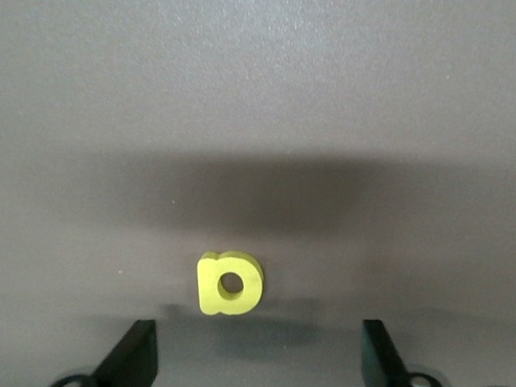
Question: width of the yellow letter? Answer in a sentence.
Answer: The estimated width of the yellow letter is 25 millimeters.

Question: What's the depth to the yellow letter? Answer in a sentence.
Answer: Seen from the camera, the yellow letter lies at a depth of 162 millimeters.

